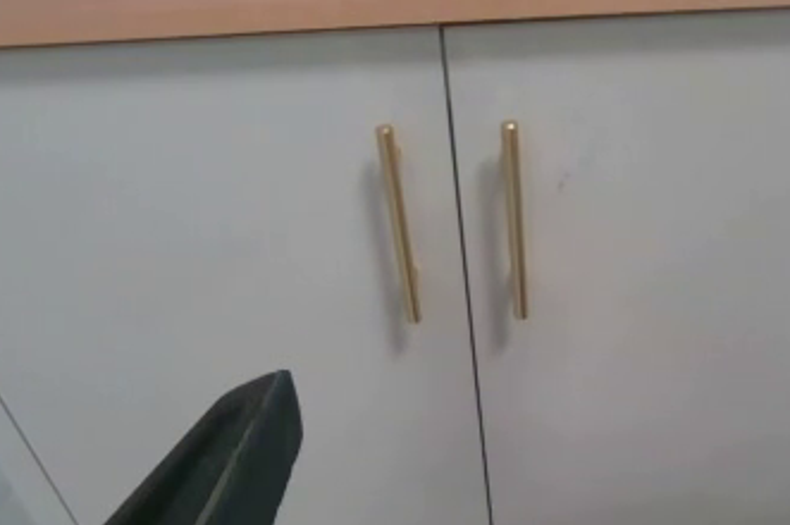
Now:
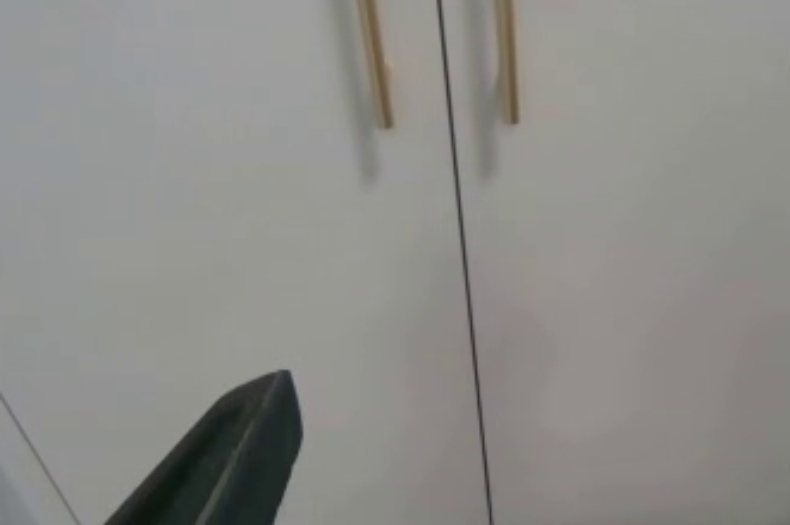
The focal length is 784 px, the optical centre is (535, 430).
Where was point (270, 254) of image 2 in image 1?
[311, 408]
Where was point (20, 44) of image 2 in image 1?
[105, 257]
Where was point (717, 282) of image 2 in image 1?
[700, 423]
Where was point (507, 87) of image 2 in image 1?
[517, 284]
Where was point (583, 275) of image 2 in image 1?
[582, 420]
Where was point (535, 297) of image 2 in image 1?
[541, 436]
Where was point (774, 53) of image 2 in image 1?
[745, 254]
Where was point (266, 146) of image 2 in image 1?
[310, 328]
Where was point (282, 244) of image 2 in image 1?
[321, 400]
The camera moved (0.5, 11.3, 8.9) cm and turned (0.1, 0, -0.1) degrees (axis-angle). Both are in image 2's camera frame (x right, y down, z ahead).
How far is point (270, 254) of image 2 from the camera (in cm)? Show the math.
Same point in image 1: (311, 408)
Lens distortion: small
With the camera's turn undone = (311, 408) rotated by (-0.1, 0, 0.1) degrees = (311, 409)
Shift in y = 409 - 254 = 155 px
Pixels from centre = 409 - 430 = -21 px
Depth = (focal length × move down - pixels from centre × move ahead) / shift = (784 × 11.3 - (-21) × 8.9) / 155 = (8859.2 - (-186.9)) / 155 = 9046.1 / 155 = 58.4 cm
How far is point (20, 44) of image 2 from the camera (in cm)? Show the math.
Same point in image 1: (105, 257)
Lens distortion: too large to triangulate
Estimated depth ≈ 47.4 cm
